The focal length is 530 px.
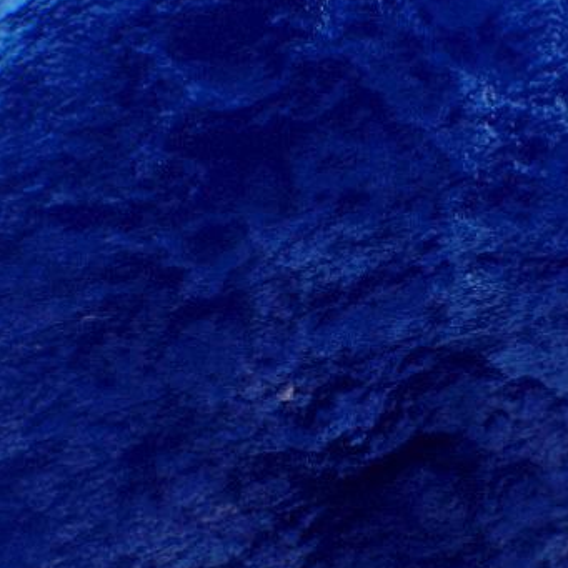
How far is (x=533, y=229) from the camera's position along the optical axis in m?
4.16

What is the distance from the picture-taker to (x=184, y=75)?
430 cm

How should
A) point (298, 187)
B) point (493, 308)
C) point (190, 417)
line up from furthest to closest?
1. point (298, 187)
2. point (190, 417)
3. point (493, 308)

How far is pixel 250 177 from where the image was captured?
14.7 ft

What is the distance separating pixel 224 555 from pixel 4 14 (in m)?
4.35

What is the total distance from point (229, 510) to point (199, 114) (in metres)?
2.95

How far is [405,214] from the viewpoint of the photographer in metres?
4.16

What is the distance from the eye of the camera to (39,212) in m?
4.30

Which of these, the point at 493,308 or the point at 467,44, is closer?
the point at 493,308

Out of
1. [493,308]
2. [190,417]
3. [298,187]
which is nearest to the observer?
[493,308]

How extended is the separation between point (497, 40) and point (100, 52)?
3196 millimetres

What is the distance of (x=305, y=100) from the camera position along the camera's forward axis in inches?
170

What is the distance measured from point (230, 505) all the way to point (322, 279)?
69.1 inches

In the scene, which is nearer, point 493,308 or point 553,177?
point 493,308

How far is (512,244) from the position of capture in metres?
4.10

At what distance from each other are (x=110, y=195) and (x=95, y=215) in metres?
0.19

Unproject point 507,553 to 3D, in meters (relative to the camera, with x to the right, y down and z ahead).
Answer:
(1.53, 1.85, 3.33)

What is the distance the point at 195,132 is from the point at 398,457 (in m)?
2.88

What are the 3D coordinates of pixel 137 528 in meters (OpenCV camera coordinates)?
(-1.06, 1.84, 4.08)

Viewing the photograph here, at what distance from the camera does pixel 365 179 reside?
168 inches

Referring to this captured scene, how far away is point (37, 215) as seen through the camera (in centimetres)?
429

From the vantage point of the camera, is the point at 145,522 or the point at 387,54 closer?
the point at 145,522

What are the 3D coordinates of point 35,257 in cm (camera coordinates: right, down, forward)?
(-178, -17, 432)
